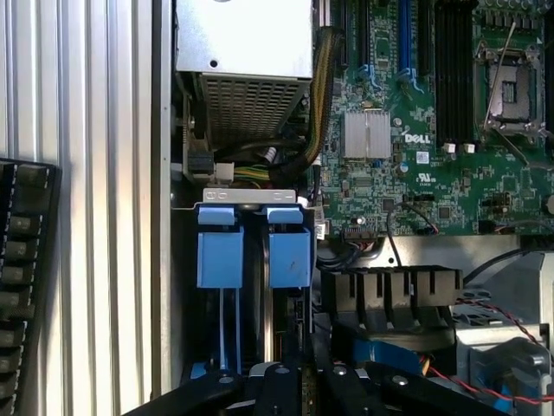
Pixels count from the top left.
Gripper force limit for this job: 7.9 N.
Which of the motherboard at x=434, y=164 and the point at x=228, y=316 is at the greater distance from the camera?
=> The motherboard
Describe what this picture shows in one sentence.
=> A black gripper is held over an open desktop computer case, with a green circuit board, a metal power supply and blue plastic parts visible inside, next to a ribbed metal surface.
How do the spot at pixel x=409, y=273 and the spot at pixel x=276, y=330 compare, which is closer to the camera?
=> The spot at pixel x=276, y=330
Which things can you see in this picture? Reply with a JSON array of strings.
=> ["green motherboard", "CPU socket", "silver heatsink", "memory slots", "metal power supply", "bundled cables", "blue plastic latches", "black plastic duct", "ribbed metal surface", "black gripper"]
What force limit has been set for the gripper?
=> 7.9 N
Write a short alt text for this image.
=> View from above into an open computer case with a black gripper at the bottom edge.
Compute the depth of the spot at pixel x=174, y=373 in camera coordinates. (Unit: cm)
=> 15.2 centimetres
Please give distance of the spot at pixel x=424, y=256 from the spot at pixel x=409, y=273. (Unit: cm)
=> 10.8 centimetres
